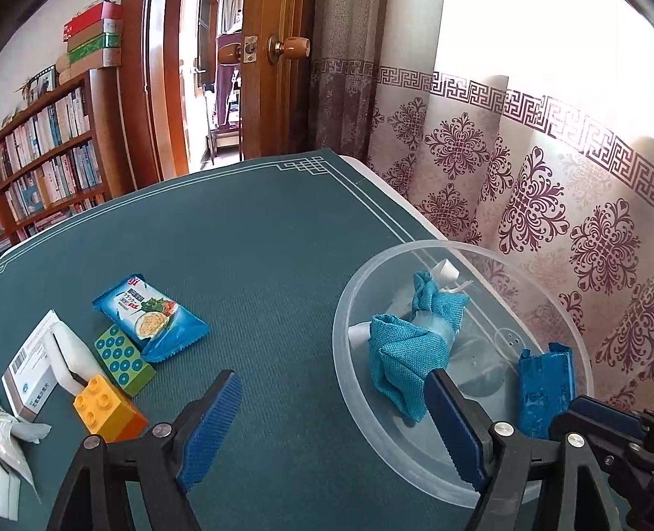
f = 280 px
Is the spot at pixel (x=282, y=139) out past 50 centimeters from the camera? Yes.
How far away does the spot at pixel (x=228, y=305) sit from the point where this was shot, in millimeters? ~220 millimeters.
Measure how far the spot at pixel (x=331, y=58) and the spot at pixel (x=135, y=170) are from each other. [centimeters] ~99.8 centimeters.
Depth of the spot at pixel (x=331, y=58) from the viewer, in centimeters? ~62.5 centimeters.
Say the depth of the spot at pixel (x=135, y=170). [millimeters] ~1029 millimeters.
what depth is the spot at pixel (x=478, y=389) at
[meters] ~0.168 meters.
